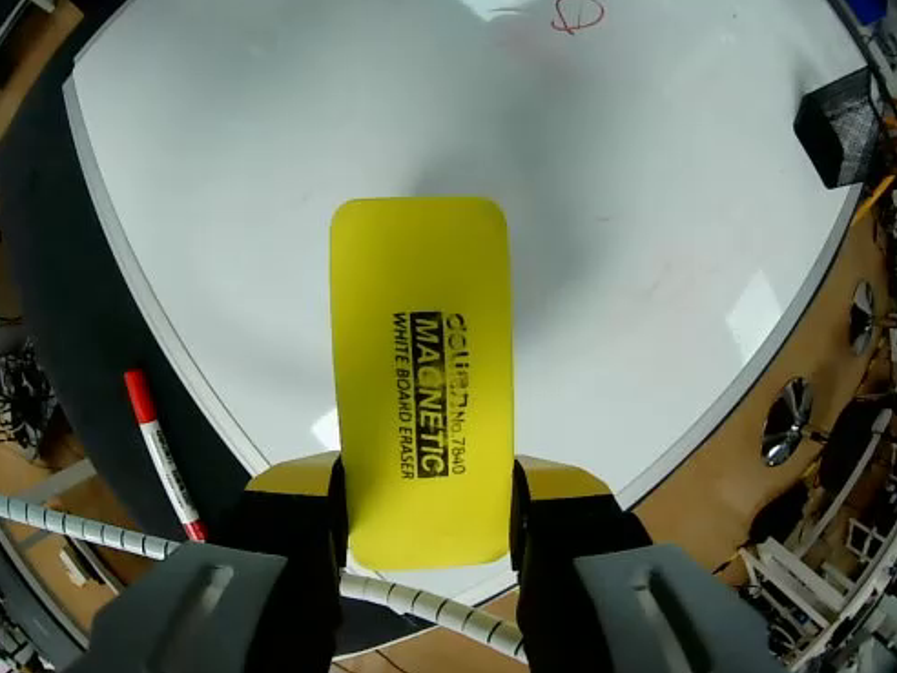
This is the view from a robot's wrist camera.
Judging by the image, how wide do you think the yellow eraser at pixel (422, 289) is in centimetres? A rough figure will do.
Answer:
4 centimeters.
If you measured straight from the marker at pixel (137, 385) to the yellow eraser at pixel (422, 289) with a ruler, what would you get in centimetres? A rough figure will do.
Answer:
23 centimeters.
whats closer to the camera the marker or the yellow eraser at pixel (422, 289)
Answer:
The yellow eraser.
